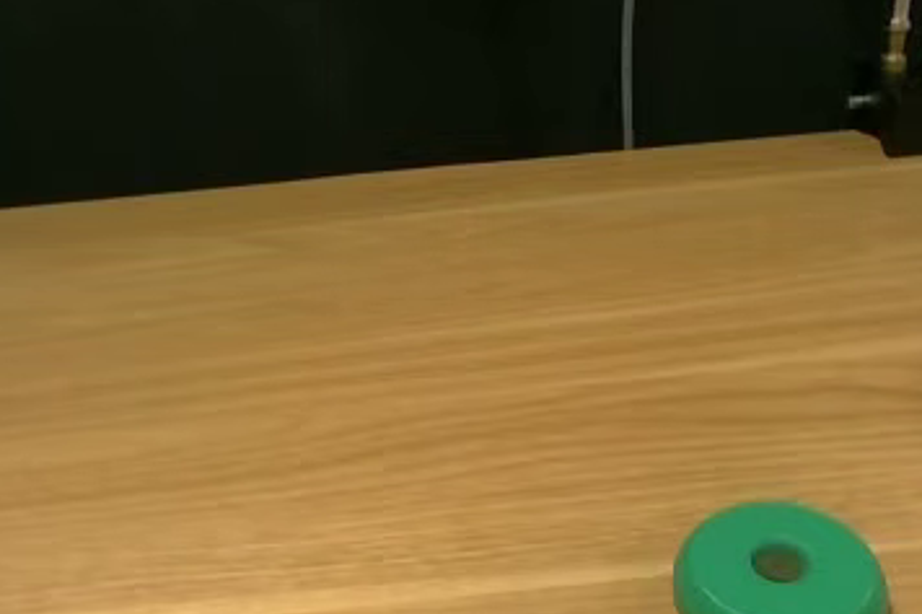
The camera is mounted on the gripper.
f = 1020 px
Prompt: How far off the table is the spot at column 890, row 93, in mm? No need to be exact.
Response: Its height is 31 millimetres.

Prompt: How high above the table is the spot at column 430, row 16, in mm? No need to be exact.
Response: Its height is 69 millimetres.

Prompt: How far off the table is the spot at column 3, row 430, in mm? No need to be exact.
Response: It's 0 millimetres up.

